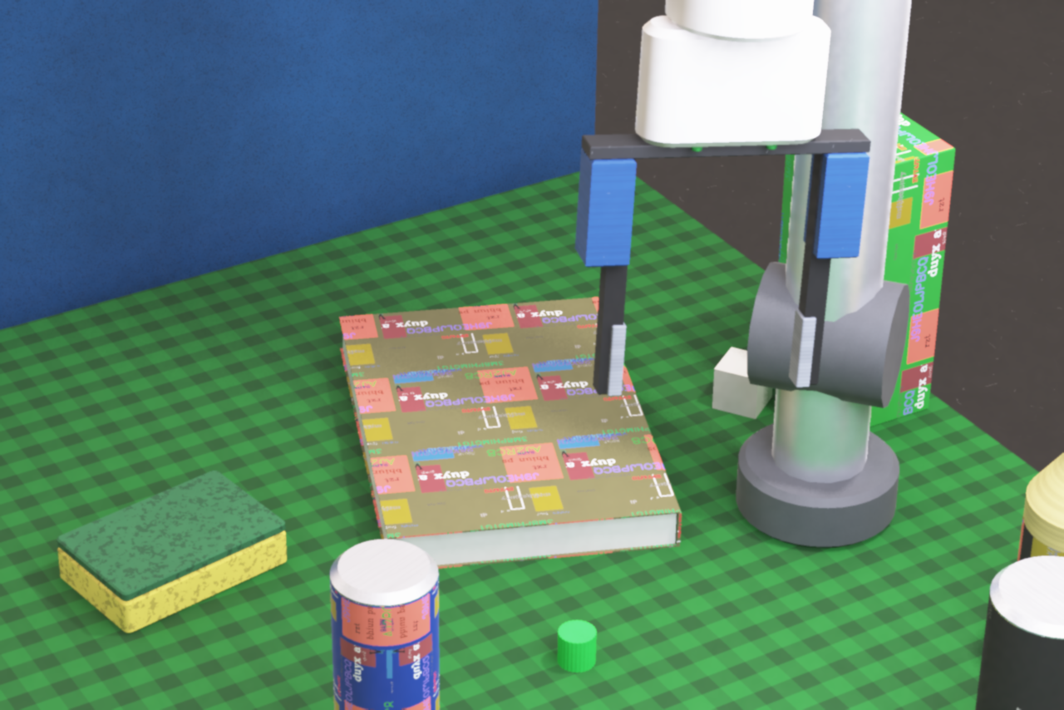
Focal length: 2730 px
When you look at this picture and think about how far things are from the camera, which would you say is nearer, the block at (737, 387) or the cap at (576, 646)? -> The cap
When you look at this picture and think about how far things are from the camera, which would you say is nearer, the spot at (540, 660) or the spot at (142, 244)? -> The spot at (540, 660)
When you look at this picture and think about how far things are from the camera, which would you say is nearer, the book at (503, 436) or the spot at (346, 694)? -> The spot at (346, 694)
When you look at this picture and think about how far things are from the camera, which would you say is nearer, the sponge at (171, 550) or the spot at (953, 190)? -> The sponge at (171, 550)
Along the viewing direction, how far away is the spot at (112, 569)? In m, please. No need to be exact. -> 1.5 m
